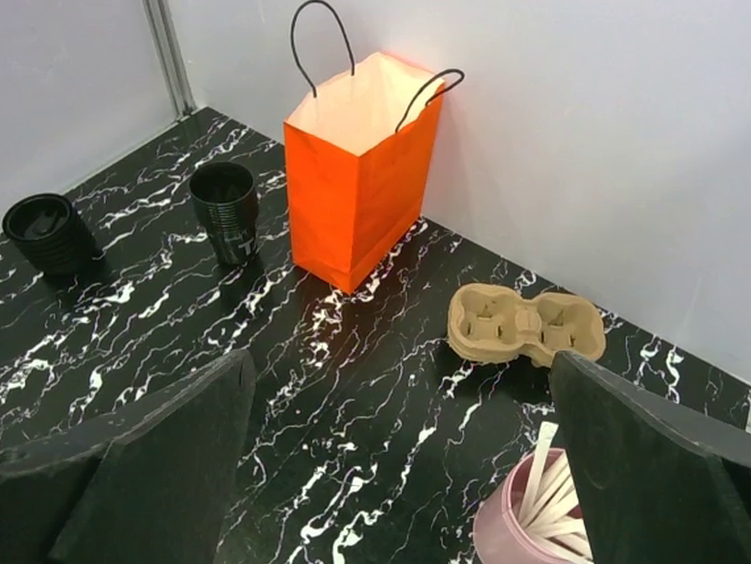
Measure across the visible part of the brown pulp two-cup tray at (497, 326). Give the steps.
Physical span: about 21.8 cm
Edges: (448, 320), (603, 331)
Apparent span = sqrt((603 - 448)^2 + (331 - 320)^2) = 155 px
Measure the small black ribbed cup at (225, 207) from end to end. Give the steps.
Physical span: about 15.5 cm
Edges: (217, 162), (237, 264)
Apparent span = sqrt((237 - 217)^2 + (264 - 162)^2) = 104 px
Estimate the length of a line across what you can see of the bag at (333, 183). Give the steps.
Physical span: about 32.8 cm
Edges: (306, 269), (376, 53)
Apparent span = sqrt((376 - 306)^2 + (269 - 53)^2) = 227 px
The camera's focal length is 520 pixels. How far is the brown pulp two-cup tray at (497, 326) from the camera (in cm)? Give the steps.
Depth = focal length * physical span / apparent span = 520 * 21.8 / 155 = 73.1 cm
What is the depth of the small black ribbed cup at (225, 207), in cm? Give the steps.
Depth = focal length * physical span / apparent span = 520 * 15.5 / 104 = 77.5 cm
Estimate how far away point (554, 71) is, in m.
0.62
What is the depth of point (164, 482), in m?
0.10
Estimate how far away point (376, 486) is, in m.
0.63
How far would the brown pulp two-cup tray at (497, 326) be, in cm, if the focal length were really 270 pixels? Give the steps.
Depth = focal length * physical span / apparent span = 270 * 21.8 / 155 = 38.0 cm
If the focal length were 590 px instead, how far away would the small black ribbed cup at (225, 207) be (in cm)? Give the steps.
Depth = focal length * physical span / apparent span = 590 * 15.5 / 104 = 87.9 cm
